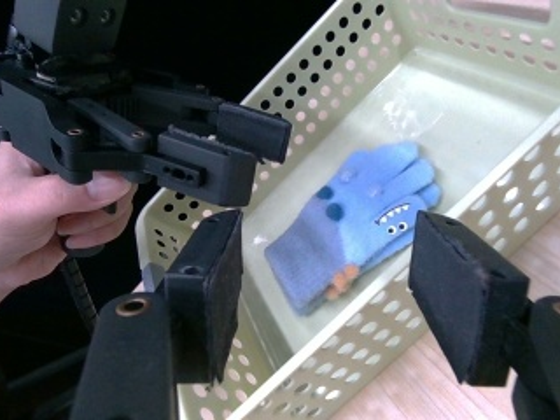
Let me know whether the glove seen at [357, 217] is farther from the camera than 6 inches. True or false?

True

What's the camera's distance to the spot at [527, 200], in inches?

7.0

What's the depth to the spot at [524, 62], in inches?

9.4

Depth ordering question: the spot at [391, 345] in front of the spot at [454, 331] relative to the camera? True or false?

False

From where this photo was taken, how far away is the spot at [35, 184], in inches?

7.8

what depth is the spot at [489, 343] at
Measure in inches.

2.8

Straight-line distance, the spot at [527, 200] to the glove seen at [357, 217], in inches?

4.1

